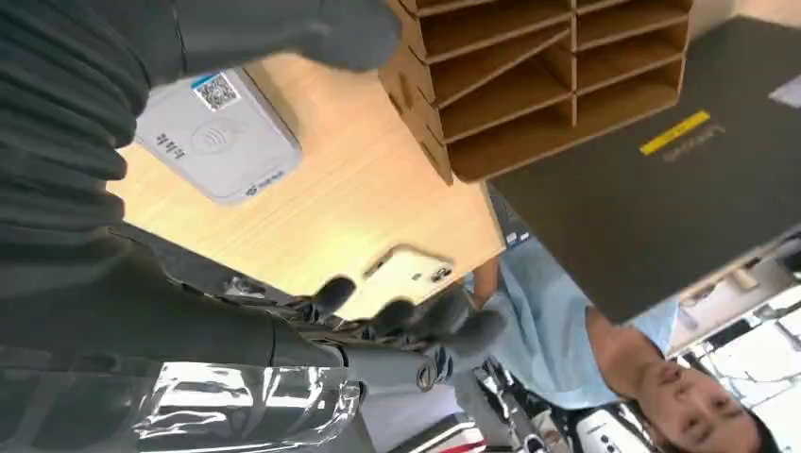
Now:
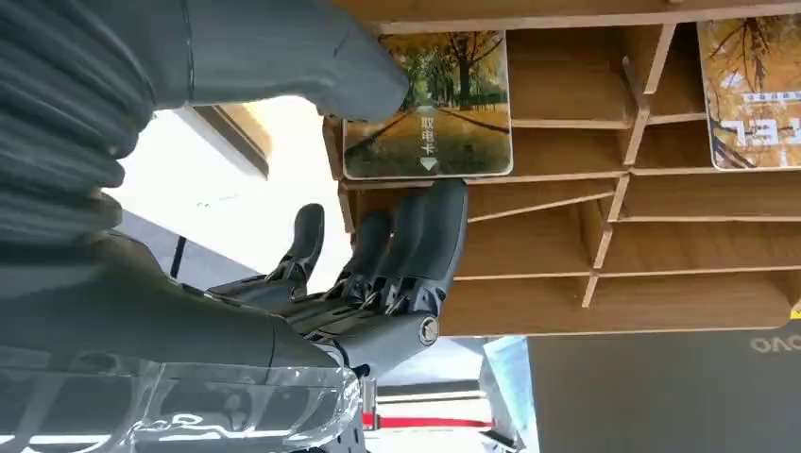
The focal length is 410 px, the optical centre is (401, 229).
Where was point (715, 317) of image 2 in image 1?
[641, 121]
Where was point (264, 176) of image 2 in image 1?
[297, 146]
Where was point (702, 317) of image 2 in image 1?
[634, 123]
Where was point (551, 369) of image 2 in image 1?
[552, 231]
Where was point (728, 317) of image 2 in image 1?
[647, 118]
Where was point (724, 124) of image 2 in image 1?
out of view
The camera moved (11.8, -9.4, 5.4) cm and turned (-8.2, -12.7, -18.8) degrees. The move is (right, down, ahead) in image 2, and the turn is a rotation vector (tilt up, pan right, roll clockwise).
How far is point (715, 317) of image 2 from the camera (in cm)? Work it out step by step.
Same point in image 1: (641, 121)
Lens distortion: small
Corrected for the turn = (641, 121) rotated by (8.2, 12.7, 18.8) degrees = (837, 151)
Shift in y = 151 - 317 = -166 px
Pixels from centre = 151 - 229 = -78 px
Depth = (focal length * move down - pixels from centre * move ahead) / shift = (410 * (-9.4) - (-78) * 5.4) / (-166) = (-3854 - (-421.2)) / (-166) = -3432.8 / (-166) = 20.7 cm
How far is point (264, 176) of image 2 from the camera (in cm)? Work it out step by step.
Same point in image 1: (297, 146)
Lens distortion: small
Corrected for the turn = (297, 146) rotated by (8.2, 12.7, 18.8) degrees = (428, 71)
Shift in x = 428 - 264 = 164 px
Pixels from centre = 428 - 401 = 27 px
Depth = (focal length * move right - pixels from centre * move ahead) / shift = (410 * 11.8 - 27 * 5.4) / 164 = (4838 - 145.8) / 164 = 4692.2 / 164 = 28.6 cm
